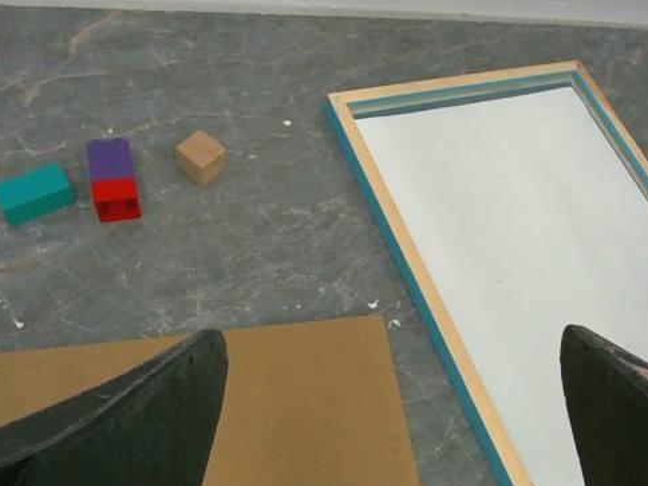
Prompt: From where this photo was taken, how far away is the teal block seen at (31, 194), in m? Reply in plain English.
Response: From the viewpoint of this photo, the teal block seen at (31, 194) is 0.470 meters away.

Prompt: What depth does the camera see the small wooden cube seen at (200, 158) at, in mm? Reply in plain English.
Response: The range from the camera to the small wooden cube seen at (200, 158) is 506 millimeters.

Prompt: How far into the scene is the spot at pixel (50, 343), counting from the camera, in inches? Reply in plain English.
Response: From the viewpoint of this photo, the spot at pixel (50, 343) is 17.3 inches away.

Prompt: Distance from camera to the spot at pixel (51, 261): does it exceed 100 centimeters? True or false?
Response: false

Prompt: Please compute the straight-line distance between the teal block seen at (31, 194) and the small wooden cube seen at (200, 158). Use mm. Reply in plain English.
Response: The segment joining the teal block seen at (31, 194) and the small wooden cube seen at (200, 158) has a length of 127 millimeters.

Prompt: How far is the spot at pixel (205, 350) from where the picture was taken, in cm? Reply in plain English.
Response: In camera coordinates, the spot at pixel (205, 350) has a depth of 13.6 centimeters.

